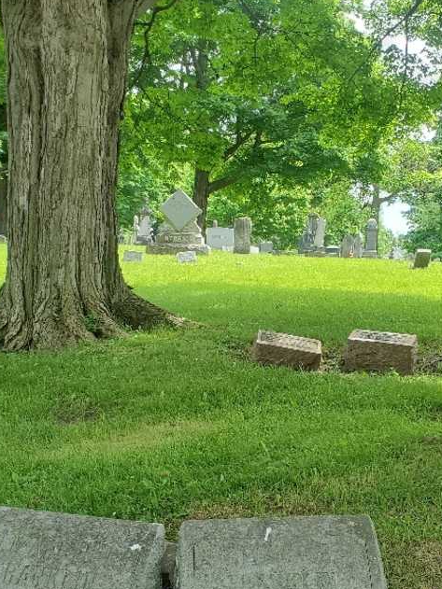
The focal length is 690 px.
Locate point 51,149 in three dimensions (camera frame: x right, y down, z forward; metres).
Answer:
(-1.91, -1.62, 8.12)

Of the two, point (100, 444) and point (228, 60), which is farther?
point (228, 60)

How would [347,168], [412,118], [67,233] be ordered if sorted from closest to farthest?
[67,233] → [412,118] → [347,168]

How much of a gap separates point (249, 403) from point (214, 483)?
1796 mm

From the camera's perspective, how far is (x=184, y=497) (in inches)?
167

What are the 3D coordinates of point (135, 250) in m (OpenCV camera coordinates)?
(-3.01, -1.52, 25.00)

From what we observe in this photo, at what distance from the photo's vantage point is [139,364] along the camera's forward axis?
23.8ft

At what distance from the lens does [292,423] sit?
5.51 meters

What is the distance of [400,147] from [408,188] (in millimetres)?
12892

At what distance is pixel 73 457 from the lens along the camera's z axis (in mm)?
4864

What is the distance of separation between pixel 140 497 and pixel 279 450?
1.13 meters

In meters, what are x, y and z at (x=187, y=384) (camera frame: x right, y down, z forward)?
(-0.32, 0.87, 6.59)

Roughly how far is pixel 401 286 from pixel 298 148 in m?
10.9

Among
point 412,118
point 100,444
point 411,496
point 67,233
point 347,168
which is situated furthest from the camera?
point 347,168

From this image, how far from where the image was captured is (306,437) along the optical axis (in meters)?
5.16

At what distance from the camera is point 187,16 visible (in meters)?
12.9

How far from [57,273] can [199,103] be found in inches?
621

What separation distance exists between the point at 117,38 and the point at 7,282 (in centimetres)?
325

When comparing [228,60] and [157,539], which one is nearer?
[157,539]

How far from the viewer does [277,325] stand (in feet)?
31.9

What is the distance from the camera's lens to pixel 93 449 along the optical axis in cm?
507

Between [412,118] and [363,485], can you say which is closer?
[363,485]

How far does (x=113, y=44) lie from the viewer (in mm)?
8784
